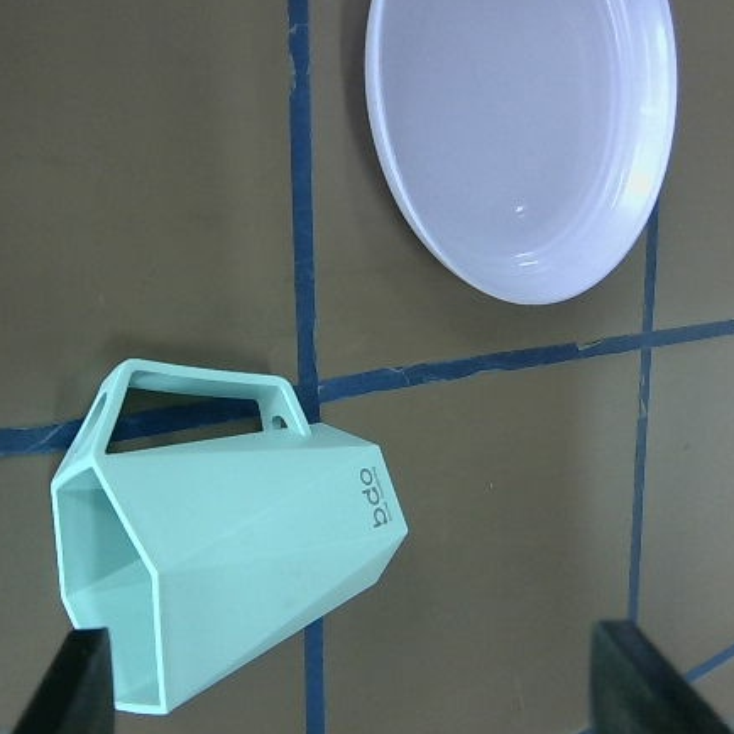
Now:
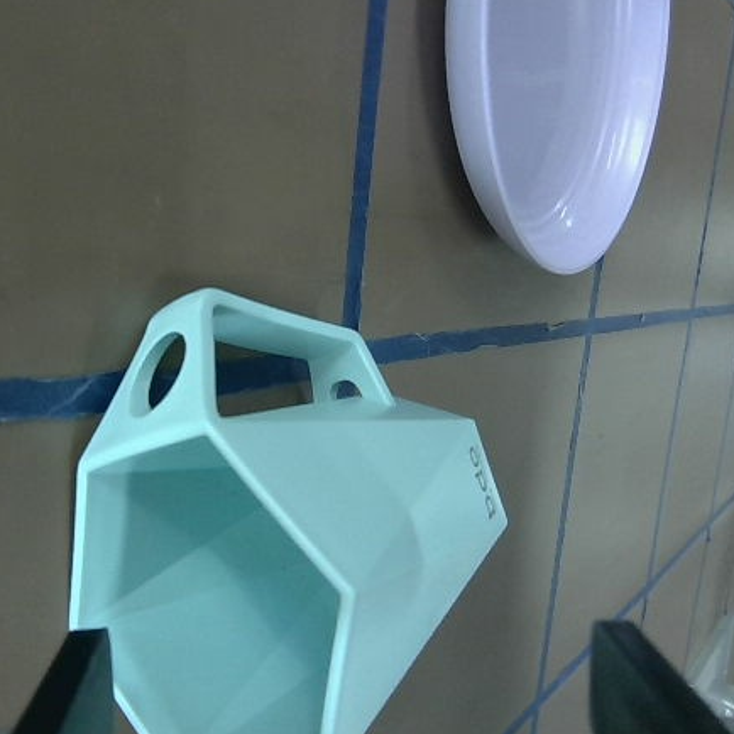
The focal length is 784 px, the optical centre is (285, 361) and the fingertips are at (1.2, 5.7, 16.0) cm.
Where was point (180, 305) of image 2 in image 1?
[115, 371]
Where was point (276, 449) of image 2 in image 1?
[147, 475]
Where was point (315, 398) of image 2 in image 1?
[263, 428]
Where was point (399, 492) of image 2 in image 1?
[252, 507]
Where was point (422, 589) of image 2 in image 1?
[261, 577]
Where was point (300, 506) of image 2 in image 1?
[144, 516]
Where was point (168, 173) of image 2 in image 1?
[108, 277]
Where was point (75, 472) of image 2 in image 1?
[50, 490]
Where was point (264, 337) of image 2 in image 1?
[198, 387]
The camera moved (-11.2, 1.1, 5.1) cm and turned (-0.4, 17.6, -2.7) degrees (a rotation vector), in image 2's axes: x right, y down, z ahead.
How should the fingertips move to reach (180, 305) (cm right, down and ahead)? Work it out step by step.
Same point in image 1: (115, 371)
Lens distortion: small
With the camera's turn undone = (115, 371) rotated by (0.4, -17.6, 2.7) degrees = (-165, 351)
Shift in x = -165 - 180 = -345 px
Pixels from centre = -165 - 285 = -450 px
Depth = (focal length × move right - pixels from centre × move ahead) / shift = (784 × (-11.2) - (-450) × 5.1) / (-345) = (-8780.8 - (-2295)) / (-345) = -6485.8 / (-345) = 18.8 cm
Right of the camera = (x - centre x) × depth / focal length = (180 - 285) × 18.8 / 784 = -2.5 cm
Down from the camera = (y - centre y) × depth / focal length = (305 - 361) × 18.8 / 784 = -1.3 cm
Offset = (right, down, depth) - fingertips = (-2.5, -1.3, 18.8) - (1.2, 5.7, 16.0) = (-3.7, -7.0, 2.8) cm
Between the fingers? no
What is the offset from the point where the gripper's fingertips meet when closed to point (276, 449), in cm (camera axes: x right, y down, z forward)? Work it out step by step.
Same point in image 1: (147, 475)
Lens distortion: small
With the camera's turn undone = (147, 475) rotated by (0.4, -17.6, 2.7) degrees = (-130, 468)
Shift in x = -130 - 276 = -406 px
Pixels from centre = -130 - 285 = -415 px
Depth = (focal length × move right - pixels from centre × move ahead) / shift = (784 × (-11.2) - (-415) × 5.1) / (-406) = (-8780.8 - (-2116.5)) / (-406) = -6664.3 / (-406) = 16.4 cm
Right of the camera = (x - centre x) × depth / focal length = (276 - 285) × 16.4 / 784 = -0.2 cm
Down from the camera = (y - centre y) × depth / focal length = (449 - 361) × 16.4 / 784 = 1.8 cm
Offset = (right, down, depth) - fingertips = (-0.2, 1.8, 16.4) - (1.2, 5.7, 16.0) = (-1.4, -3.9, 0.4) cm
Between the fingers? no
